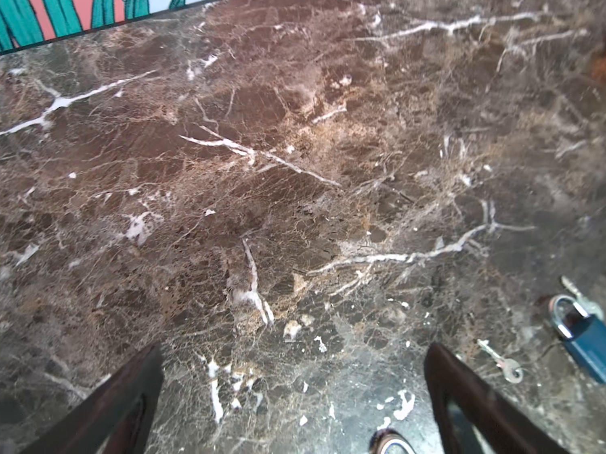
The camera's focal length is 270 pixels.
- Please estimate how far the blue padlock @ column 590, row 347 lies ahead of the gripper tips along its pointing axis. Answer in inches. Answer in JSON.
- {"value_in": 3.3}
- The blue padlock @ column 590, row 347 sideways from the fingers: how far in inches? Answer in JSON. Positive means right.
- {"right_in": 9.6}
